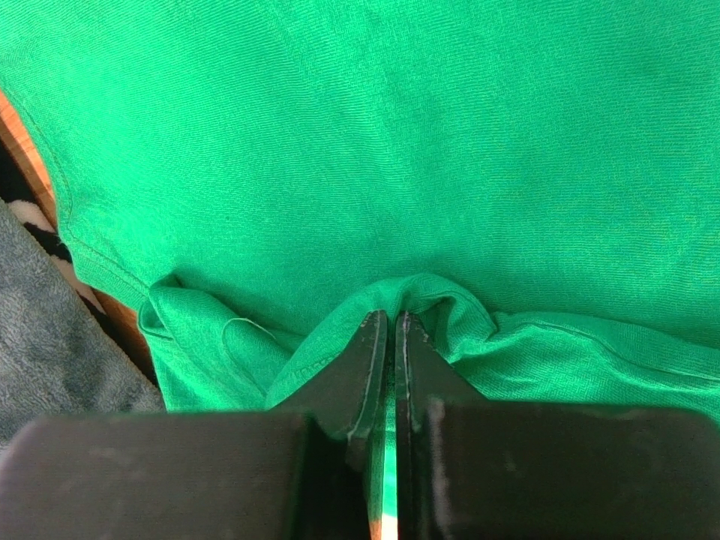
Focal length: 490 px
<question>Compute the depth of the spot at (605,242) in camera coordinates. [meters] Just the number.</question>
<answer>0.117</answer>
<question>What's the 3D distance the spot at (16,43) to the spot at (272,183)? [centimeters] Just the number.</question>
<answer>12.9</answer>
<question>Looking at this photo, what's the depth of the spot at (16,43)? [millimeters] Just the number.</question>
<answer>204</answer>
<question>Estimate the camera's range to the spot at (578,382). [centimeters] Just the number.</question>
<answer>13.3</answer>
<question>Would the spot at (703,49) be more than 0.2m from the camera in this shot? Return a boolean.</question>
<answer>False</answer>
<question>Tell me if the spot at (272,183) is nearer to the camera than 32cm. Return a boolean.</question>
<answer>True</answer>
